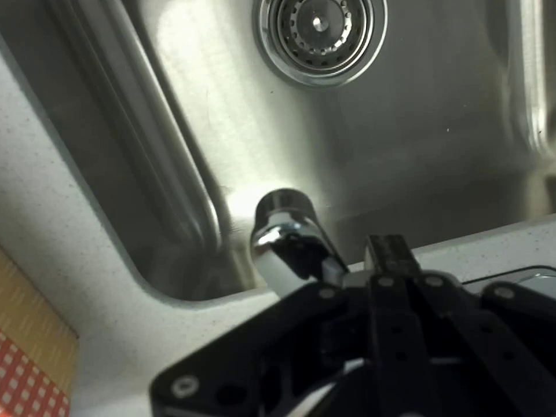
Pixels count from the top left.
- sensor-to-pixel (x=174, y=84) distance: 41 centimeters.
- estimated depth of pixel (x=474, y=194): 40 centimeters.
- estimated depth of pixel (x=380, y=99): 42 centimeters.
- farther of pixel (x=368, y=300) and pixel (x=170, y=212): Pixel (x=170, y=212).
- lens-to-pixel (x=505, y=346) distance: 9 centimeters.
